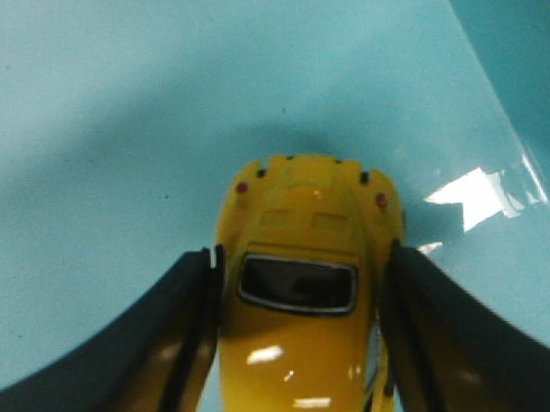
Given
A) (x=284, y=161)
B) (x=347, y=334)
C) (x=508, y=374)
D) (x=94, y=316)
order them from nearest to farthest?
1. (x=508, y=374)
2. (x=347, y=334)
3. (x=284, y=161)
4. (x=94, y=316)

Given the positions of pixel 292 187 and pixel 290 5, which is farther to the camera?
pixel 290 5

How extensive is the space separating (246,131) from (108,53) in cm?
5.3

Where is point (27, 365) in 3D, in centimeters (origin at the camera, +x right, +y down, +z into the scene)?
(-8.6, 5.5, 20.3)

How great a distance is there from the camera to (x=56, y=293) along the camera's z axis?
198mm

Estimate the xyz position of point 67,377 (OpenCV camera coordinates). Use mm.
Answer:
(-26, 22, 74)

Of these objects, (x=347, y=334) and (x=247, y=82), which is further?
(x=247, y=82)

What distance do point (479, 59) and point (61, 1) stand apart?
13.8 centimetres

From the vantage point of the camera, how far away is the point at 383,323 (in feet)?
0.393

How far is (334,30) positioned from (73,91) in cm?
8.9

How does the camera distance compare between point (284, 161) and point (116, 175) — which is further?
point (116, 175)

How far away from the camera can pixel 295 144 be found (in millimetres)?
182

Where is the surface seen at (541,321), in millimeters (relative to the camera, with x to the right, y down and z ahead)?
(88, 38, 185)

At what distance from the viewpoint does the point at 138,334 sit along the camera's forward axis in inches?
3.36

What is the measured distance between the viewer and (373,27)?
0.573 feet

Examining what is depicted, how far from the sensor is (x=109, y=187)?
0.190 m

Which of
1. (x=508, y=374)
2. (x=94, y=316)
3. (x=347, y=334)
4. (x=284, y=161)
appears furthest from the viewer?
(x=94, y=316)

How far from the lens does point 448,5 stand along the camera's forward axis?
172 mm

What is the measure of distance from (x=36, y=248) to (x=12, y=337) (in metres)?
0.033

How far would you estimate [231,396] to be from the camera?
0.119 metres

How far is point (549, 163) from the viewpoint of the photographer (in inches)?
6.67

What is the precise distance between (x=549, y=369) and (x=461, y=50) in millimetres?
126
